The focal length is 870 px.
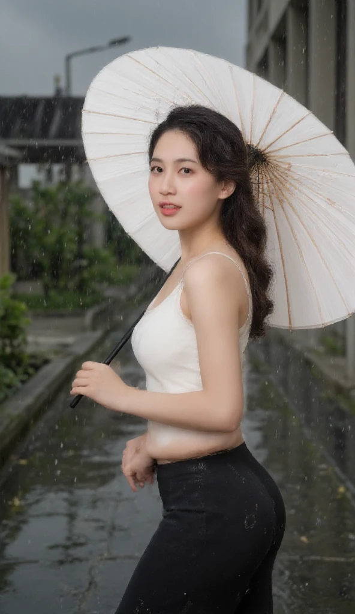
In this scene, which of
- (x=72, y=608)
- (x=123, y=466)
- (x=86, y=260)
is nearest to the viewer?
(x=123, y=466)

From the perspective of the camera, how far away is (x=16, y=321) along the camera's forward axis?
922 cm

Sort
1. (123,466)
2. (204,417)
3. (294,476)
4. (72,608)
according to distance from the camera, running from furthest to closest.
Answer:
(294,476) → (72,608) → (123,466) → (204,417)

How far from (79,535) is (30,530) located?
329 millimetres

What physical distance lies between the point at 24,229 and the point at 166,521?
17.7 meters

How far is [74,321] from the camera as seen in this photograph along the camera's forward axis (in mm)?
16969

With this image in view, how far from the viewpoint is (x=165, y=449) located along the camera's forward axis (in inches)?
91.4

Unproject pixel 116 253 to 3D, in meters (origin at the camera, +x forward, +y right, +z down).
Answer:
(32.75, -2.29, -2.02)

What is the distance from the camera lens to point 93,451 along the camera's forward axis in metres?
7.43

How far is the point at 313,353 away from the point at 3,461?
6279 millimetres

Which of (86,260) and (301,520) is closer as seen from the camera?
(301,520)

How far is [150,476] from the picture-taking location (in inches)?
102

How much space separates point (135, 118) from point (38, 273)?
19360 millimetres

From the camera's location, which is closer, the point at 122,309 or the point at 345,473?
the point at 345,473

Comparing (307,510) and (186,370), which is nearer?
(186,370)

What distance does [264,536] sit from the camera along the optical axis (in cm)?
226

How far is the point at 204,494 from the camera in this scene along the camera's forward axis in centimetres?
224

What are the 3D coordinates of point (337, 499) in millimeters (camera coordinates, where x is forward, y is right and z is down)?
(5977, 1102, 1321)

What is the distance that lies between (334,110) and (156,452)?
1131 centimetres

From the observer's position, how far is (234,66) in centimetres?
267

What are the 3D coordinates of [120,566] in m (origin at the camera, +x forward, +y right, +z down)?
(4.75, -0.31, 1.42)

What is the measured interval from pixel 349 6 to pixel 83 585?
7.27 m

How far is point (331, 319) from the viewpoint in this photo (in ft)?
9.06
